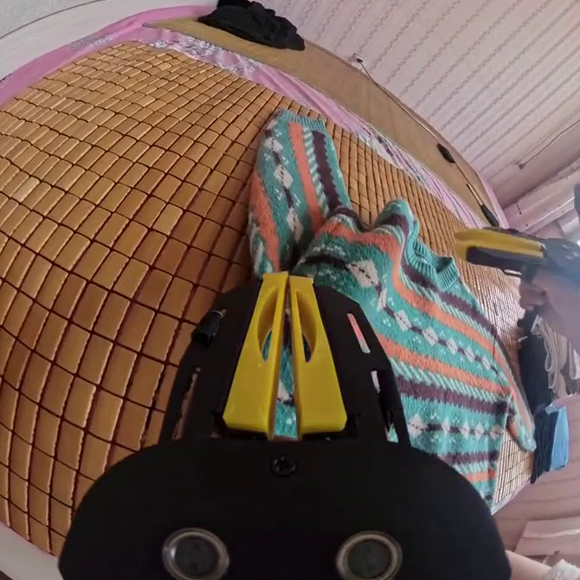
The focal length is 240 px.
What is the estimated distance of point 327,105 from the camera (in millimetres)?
639

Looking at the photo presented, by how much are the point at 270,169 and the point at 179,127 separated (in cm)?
17.9

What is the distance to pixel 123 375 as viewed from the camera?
0.192 m

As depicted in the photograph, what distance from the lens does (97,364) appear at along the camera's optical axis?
18.4 centimetres

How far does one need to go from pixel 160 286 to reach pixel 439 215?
2.583ft

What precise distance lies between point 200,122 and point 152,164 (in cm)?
14.0

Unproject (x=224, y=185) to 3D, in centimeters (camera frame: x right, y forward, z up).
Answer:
(-9.6, 32.7, 15.0)

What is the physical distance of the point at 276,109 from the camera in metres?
0.482

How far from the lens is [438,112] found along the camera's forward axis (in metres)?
1.363

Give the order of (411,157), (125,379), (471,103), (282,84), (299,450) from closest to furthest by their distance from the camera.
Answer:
(299,450), (125,379), (282,84), (411,157), (471,103)

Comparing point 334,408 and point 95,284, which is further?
point 95,284

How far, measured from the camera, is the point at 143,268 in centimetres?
23.7

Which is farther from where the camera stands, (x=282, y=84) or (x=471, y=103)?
(x=471, y=103)

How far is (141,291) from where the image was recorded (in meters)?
0.228

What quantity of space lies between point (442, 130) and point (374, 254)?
2030 millimetres

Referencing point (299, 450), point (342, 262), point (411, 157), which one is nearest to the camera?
point (299, 450)

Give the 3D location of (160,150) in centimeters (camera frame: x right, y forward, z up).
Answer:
(-19.7, 29.9, 20.6)

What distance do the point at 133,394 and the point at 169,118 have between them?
0.424 meters

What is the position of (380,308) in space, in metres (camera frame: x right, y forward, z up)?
(0.132, 0.342, -0.028)

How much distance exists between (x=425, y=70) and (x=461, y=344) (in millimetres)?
1923

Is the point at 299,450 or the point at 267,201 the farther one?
the point at 267,201

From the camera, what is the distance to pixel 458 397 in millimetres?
386

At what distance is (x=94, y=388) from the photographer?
0.175 m
